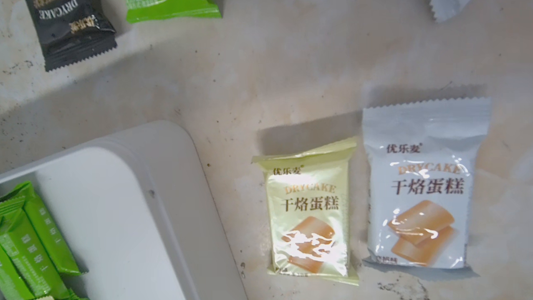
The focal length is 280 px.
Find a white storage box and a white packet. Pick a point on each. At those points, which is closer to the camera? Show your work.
White storage box: pixel (123, 189), depth ≈ 19.6 cm
White packet: pixel (423, 138), depth ≈ 13.5 cm
Depths: 13.5 < 19.6
Answer: white packet
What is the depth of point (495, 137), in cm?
13.7
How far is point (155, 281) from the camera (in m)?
0.210
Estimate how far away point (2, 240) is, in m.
0.189
